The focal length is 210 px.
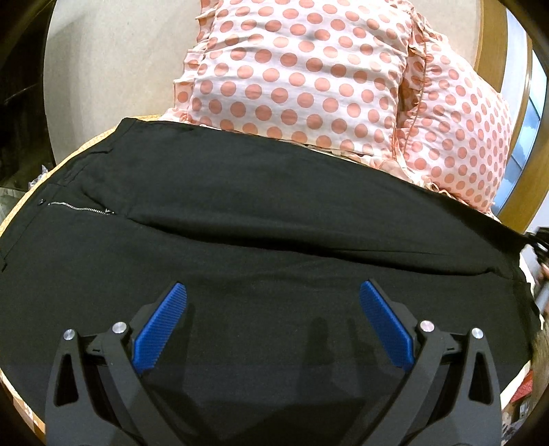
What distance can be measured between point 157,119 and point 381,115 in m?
0.460

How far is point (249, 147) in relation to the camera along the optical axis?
0.282 metres

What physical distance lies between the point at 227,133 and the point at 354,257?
0.278 meters

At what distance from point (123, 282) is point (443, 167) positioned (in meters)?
0.562

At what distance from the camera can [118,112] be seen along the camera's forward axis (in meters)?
0.439

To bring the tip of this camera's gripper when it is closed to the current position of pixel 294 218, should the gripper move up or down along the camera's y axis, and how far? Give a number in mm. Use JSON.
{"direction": "up", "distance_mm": 40}

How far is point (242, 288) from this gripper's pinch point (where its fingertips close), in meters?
0.023

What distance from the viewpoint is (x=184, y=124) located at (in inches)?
13.14

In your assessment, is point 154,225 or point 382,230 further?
point 382,230

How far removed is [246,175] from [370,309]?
172mm

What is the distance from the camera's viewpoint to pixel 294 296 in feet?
0.460

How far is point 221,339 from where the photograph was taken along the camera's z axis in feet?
0.357

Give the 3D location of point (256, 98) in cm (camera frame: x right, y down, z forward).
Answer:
(-2.9, -21.5, 31.3)

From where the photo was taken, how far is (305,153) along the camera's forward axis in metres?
0.309

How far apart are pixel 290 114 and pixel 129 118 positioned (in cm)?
32.1

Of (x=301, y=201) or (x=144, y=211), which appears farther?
(x=301, y=201)

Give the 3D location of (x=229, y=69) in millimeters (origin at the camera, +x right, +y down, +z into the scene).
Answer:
(-77, -270, 289)

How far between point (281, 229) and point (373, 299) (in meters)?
0.090

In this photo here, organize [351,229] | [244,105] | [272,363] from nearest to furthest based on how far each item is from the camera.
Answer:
[272,363]
[351,229]
[244,105]

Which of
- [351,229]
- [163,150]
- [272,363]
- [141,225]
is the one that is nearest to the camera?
[272,363]

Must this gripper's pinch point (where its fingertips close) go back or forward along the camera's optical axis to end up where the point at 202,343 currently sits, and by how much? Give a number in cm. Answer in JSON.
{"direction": "back", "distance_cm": 2.6}

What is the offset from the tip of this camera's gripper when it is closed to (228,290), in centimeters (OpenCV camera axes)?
(-3.0, 1.0, 0.3)

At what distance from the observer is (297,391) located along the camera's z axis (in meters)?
0.091

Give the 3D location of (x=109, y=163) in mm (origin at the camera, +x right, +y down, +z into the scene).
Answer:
(-217, -80, 209)

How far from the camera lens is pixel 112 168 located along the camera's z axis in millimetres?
201

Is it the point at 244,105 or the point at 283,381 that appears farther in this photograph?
the point at 244,105

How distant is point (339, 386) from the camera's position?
0.095 meters
